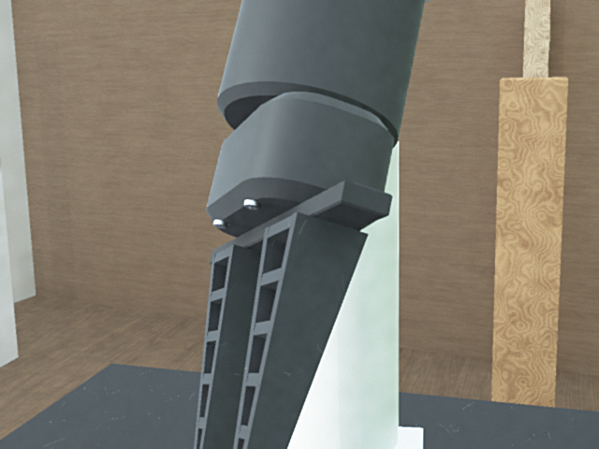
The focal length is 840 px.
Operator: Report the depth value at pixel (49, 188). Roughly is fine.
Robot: Approximately 16ft.
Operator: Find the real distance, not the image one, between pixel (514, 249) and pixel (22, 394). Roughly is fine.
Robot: Roughly 8ft.
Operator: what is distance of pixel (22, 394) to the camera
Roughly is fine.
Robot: 12ft, roughly.
